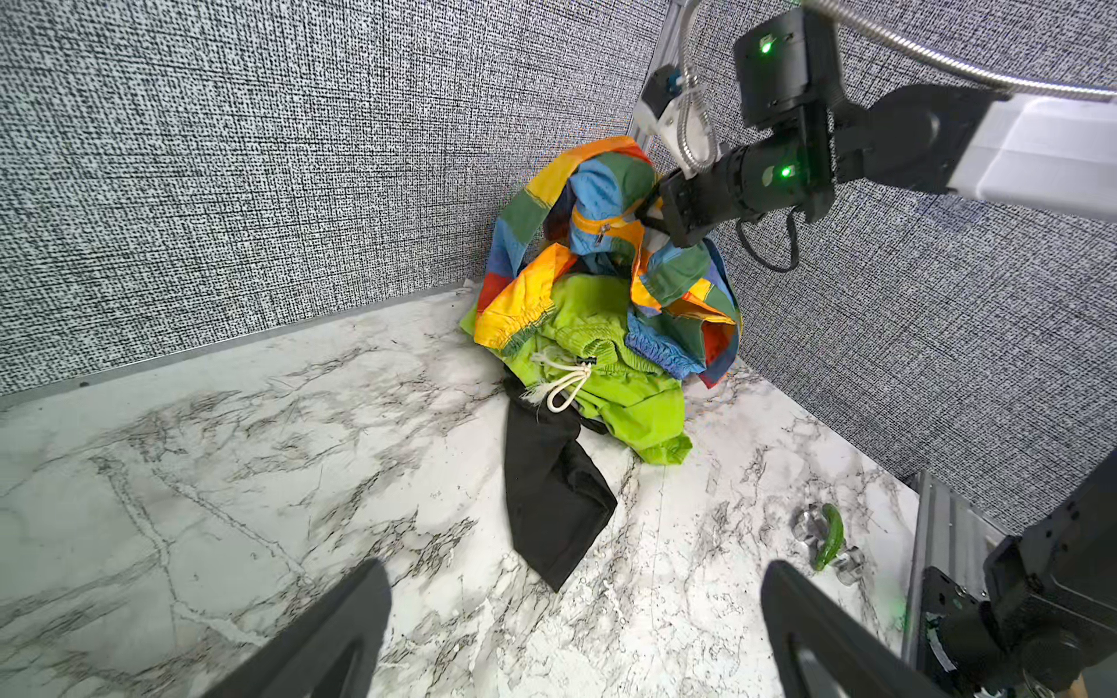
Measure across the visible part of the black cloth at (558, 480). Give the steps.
True size ≈ 10.7 cm
Endpoints: (505, 484), (603, 477)
Apparent size = √((603 - 505)² + (484 - 477)²) = 98 px
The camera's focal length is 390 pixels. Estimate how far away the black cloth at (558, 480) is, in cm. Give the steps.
Distance from the camera = focal length × true size / apparent size = 390 × 10.7 / 98 = 42.6 cm
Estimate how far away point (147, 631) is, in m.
0.258
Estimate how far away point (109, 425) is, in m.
0.337
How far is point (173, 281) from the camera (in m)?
0.398
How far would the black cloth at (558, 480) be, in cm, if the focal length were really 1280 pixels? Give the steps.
Distance from the camera = focal length × true size / apparent size = 1280 × 10.7 / 98 = 139.8 cm
